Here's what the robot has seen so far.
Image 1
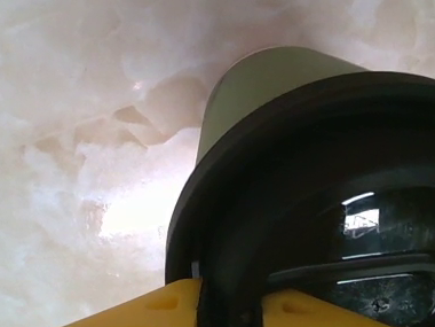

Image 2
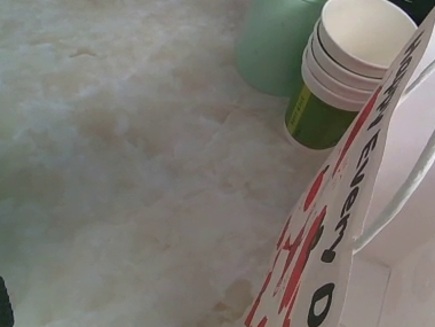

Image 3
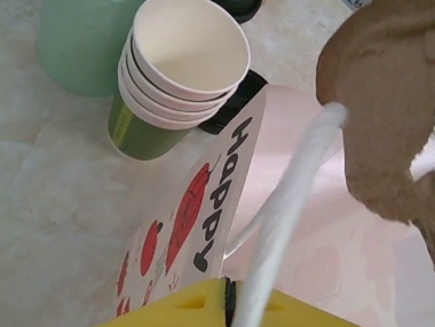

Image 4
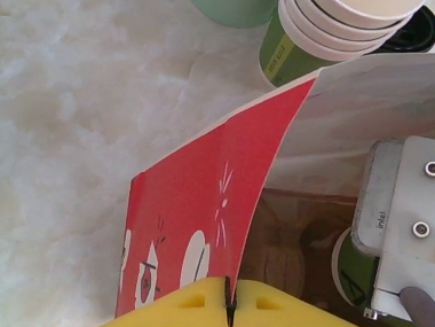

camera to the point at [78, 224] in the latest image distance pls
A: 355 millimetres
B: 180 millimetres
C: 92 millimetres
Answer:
A: 355 millimetres
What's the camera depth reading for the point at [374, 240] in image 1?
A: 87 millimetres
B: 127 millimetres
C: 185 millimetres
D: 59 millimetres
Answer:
A: 87 millimetres
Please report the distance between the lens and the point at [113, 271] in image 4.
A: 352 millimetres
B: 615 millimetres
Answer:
A: 352 millimetres
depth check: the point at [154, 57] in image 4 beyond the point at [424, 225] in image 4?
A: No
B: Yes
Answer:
B: Yes
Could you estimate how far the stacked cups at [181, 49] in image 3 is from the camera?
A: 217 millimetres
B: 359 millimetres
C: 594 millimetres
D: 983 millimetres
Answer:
B: 359 millimetres
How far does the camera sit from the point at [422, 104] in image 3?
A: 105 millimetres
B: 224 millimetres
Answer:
A: 105 millimetres
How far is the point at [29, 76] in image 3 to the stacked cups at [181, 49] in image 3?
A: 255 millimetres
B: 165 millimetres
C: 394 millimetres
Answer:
B: 165 millimetres
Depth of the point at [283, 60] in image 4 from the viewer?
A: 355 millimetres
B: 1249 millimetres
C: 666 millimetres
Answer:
A: 355 millimetres
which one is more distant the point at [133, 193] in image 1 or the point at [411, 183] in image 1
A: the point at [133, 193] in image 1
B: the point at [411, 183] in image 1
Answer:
A: the point at [133, 193] in image 1
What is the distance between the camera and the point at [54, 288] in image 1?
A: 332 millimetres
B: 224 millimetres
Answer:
B: 224 millimetres
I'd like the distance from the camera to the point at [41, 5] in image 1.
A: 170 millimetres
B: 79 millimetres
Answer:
A: 170 millimetres
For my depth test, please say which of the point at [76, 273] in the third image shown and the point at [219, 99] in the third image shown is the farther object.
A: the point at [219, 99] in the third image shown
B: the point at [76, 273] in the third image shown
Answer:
B: the point at [76, 273] in the third image shown
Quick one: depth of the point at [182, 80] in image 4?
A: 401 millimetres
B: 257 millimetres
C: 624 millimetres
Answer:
A: 401 millimetres
